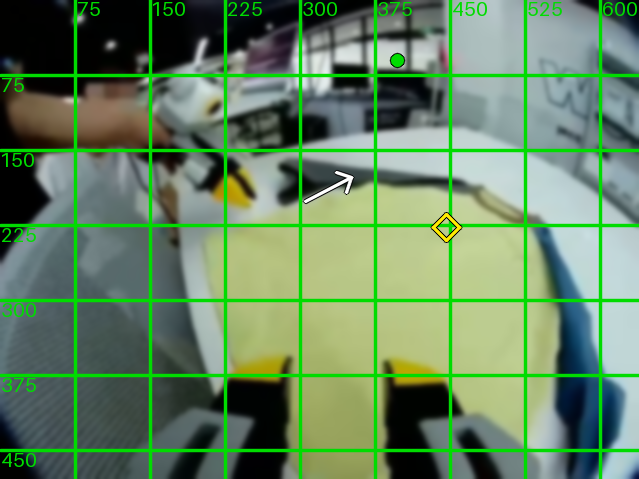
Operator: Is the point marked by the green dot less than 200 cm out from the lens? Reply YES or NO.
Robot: NO.
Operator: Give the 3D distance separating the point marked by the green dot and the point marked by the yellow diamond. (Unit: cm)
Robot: 409.5
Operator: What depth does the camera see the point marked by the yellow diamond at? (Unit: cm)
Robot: 26.8
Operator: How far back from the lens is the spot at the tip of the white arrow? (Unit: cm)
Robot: 38.9
